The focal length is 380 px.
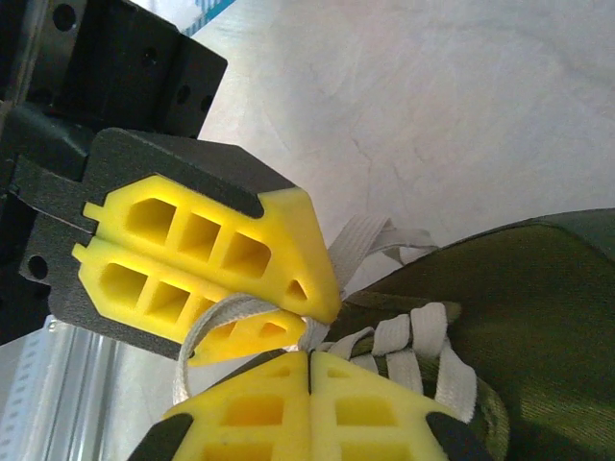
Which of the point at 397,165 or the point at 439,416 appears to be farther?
the point at 397,165

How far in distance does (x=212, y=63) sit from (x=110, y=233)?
0.069 meters

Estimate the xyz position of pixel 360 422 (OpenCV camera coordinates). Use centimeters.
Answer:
(1.1, 3.6, 7.1)

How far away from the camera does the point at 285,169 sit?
0.289 m

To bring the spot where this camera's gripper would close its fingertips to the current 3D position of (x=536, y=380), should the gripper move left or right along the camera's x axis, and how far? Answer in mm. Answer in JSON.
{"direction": "right", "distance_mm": 69}

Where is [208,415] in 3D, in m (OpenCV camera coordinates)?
(-0.016, 0.031, 0.064)

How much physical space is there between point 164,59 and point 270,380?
9.8cm

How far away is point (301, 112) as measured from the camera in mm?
310

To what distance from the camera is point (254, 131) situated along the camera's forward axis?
0.334 metres

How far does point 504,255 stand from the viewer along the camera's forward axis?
0.466 ft

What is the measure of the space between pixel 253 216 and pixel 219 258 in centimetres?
1.4

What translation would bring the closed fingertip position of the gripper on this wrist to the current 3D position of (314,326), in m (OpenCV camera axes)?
(0.002, -0.010, 0.009)

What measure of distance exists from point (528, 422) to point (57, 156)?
0.476 feet

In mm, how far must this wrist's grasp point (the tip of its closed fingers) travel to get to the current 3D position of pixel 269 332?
17

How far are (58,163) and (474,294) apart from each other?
5.32 inches

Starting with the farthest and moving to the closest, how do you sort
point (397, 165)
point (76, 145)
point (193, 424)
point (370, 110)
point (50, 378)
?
point (50, 378), point (370, 110), point (397, 165), point (76, 145), point (193, 424)

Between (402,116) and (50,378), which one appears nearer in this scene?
(402,116)

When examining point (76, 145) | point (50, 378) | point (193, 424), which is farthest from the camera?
point (50, 378)

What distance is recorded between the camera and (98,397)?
292 mm

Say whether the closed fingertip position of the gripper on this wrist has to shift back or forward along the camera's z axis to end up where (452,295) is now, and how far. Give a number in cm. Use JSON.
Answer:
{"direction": "forward", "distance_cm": 5.0}

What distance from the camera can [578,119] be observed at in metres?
0.186

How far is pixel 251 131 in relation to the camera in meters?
0.337

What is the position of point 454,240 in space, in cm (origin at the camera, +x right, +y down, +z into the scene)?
(7.8, 0.4, 19.4)

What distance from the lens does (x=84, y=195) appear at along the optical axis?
88mm

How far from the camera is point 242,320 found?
0.334 feet

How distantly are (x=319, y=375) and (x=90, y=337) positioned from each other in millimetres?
326

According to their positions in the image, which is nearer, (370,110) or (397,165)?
(397,165)
